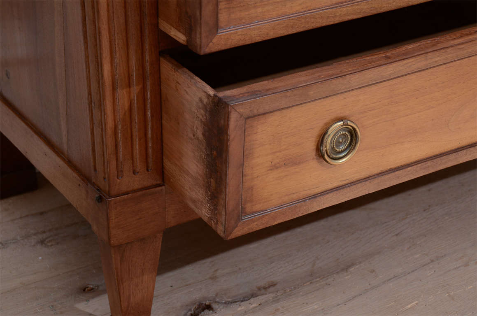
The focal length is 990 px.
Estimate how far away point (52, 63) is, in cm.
129.9
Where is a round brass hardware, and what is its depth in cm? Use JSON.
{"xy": [339, 142], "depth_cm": 121.1}
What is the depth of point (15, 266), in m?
1.519
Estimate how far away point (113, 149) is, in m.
1.222
